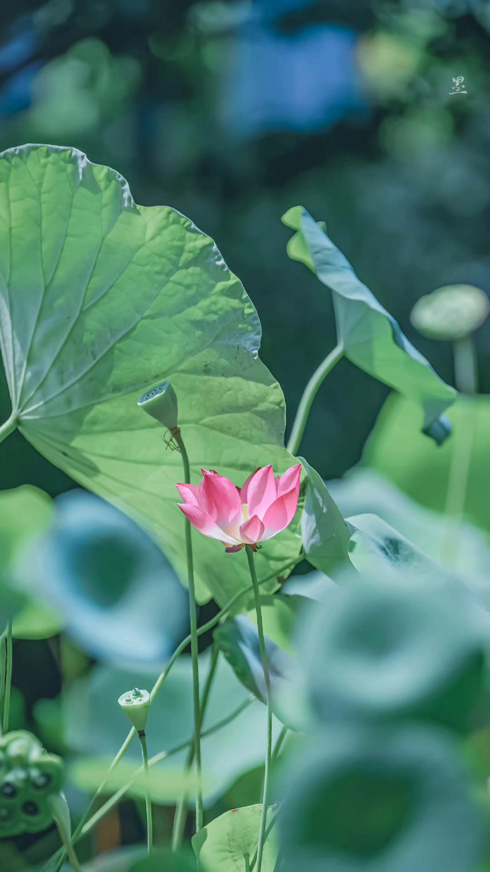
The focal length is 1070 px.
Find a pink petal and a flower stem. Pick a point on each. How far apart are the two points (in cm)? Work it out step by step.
Pink petal: at (205, 523), depth ≈ 128.7 cm
Flower stem: at (195, 643), depth ≈ 135.2 cm
Difference in the image plane ≈ 15.6 cm
Depth difference = 135.2 - 128.7 = 6.5 cm
Straight-line distance = sqrt(difference in the image plane^2 + depth difference^2) = sqrt(15.6^2 + 6.5^2) = 16.9 cm
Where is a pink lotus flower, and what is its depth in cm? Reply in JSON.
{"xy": [242, 506], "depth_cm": 132.9}
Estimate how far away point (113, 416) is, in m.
1.613
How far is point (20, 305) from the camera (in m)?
1.586
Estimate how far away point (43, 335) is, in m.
1.592
